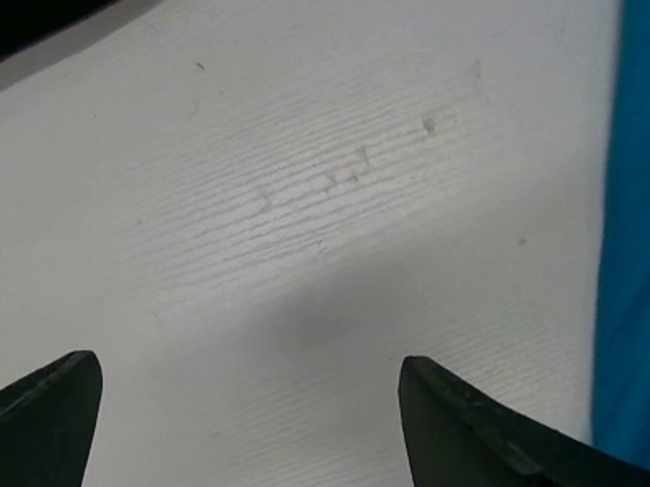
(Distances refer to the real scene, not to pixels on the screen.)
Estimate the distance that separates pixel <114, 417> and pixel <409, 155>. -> around 180 millimeters
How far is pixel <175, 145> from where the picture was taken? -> around 285 millimeters
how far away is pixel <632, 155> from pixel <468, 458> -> around 212 millimeters
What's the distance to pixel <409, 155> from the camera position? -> around 280 millimeters
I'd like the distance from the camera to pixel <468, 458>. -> around 98 millimeters
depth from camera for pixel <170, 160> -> around 286 millimeters
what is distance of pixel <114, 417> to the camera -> around 287 millimeters
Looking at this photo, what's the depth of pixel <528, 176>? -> around 277 millimeters
